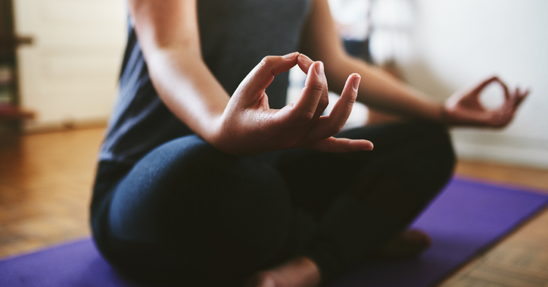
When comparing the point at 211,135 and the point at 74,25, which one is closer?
the point at 211,135

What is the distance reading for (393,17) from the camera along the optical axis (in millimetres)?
2359

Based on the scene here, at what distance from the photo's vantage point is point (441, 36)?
215cm

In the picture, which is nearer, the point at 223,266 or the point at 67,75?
the point at 223,266

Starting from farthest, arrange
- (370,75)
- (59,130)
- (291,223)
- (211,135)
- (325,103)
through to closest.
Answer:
(59,130) > (370,75) > (291,223) > (211,135) > (325,103)

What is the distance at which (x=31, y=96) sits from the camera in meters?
2.65

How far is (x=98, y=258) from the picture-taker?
2.32 feet

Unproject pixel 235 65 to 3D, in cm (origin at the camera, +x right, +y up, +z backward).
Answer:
(-4, 9, -48)

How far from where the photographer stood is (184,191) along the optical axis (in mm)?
401

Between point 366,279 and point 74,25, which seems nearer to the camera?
point 366,279

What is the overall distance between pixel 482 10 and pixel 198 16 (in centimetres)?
191

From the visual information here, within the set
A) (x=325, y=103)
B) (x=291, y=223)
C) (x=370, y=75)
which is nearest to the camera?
(x=325, y=103)

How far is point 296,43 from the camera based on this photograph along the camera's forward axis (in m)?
0.57

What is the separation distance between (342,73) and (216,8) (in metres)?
0.21

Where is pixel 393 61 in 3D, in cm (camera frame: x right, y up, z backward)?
(66, 46, -233)

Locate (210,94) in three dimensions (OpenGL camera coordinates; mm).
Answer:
(-54, 42, -359)

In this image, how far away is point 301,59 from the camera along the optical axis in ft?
0.87

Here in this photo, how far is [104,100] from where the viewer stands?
311 cm

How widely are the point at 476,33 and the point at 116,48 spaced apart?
8.04 feet

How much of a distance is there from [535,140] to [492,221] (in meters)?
1.19

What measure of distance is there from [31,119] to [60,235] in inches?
75.7

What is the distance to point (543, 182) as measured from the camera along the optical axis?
1605 millimetres

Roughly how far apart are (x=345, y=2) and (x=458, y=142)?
3.43 feet
